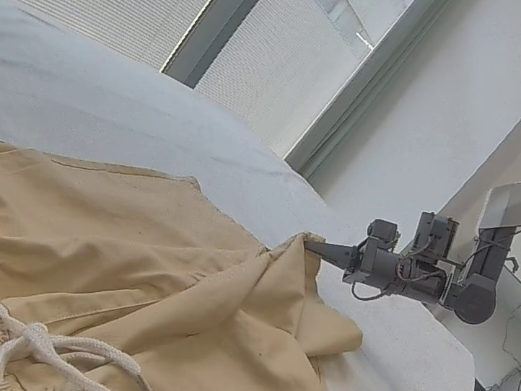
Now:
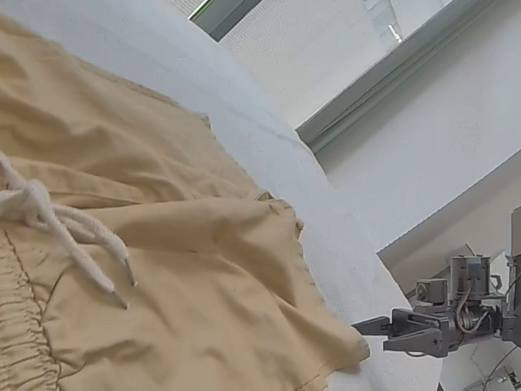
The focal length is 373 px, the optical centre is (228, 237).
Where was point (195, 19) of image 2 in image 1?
[167, 69]
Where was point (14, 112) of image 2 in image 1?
[0, 251]
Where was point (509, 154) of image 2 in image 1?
[499, 139]
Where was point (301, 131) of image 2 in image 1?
[290, 159]
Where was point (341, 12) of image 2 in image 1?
[308, 34]
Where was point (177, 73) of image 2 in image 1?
[159, 136]
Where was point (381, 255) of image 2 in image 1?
hidden
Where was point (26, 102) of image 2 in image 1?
[10, 239]
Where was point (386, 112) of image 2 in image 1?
[371, 122]
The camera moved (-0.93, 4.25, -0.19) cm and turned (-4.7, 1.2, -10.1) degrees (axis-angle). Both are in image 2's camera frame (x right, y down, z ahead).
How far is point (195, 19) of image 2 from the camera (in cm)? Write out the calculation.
In image 1: (167, 69)
Lens distortion: too large to triangulate
Depth: about 143.9 cm
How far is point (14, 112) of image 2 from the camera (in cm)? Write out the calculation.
In image 1: (0, 251)
Lens distortion: too large to triangulate
Depth: about 19.9 cm
